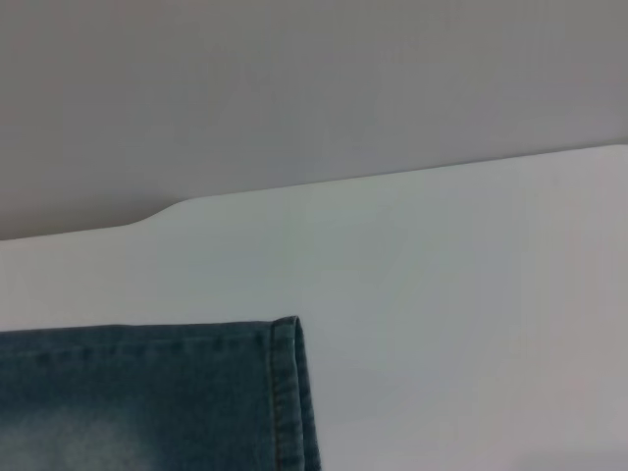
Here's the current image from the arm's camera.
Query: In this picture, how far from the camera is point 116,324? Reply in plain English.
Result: The photo places point 116,324 at a depth of 0.428 m.
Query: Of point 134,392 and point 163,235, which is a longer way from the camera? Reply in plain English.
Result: In this photo, of point 134,392 and point 163,235, the more distant one is point 163,235.
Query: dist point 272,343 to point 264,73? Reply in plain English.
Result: In the real scene, point 272,343 and point 264,73 are separated by 0.193 m, point to point.
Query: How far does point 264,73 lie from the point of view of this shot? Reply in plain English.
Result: Looking through the camera, point 264,73 is about 0.429 m away.
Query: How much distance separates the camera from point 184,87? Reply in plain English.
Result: By my estimate, point 184,87 is 0.436 m from the camera.
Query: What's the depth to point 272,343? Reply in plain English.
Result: Point 272,343 appears at a camera distance of 0.395 m.
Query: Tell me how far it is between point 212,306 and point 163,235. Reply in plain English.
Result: Measured in 3D, the distance from point 212,306 to point 163,235 is 0.093 m.
